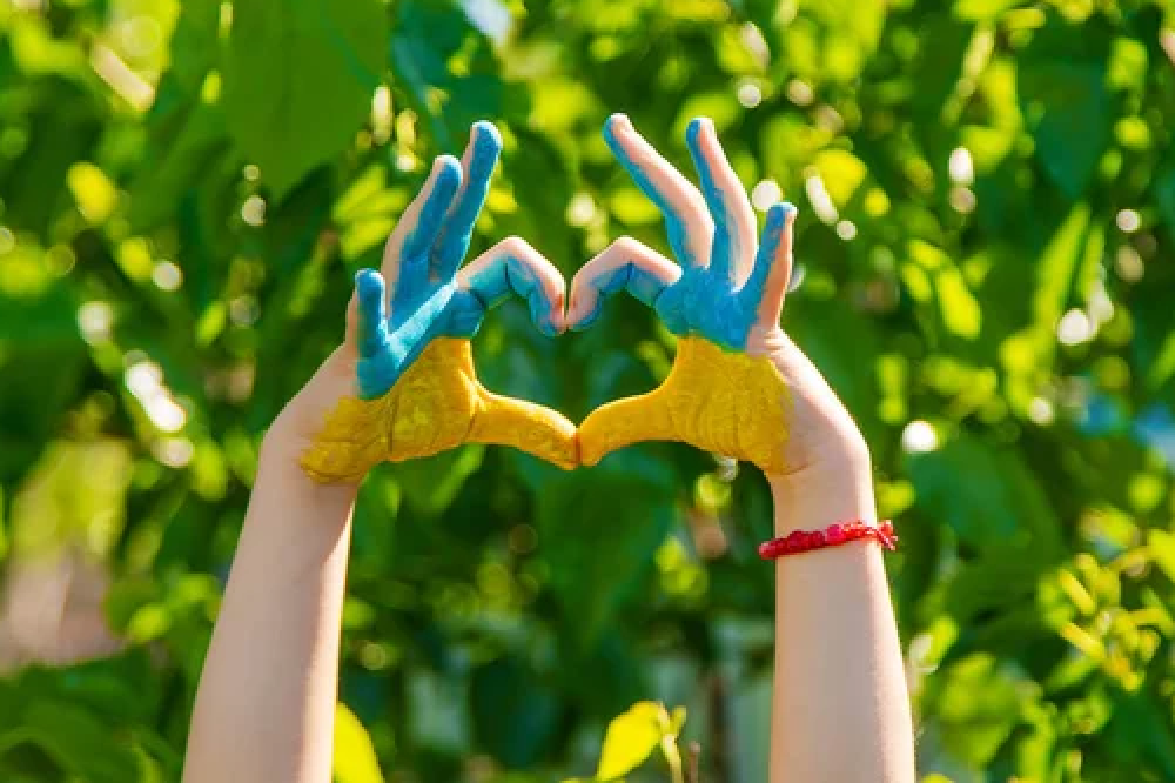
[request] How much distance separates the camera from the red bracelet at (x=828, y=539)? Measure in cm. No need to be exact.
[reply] Approx. 125 cm.
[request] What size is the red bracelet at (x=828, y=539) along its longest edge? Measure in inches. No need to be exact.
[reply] Approx. 2 in.
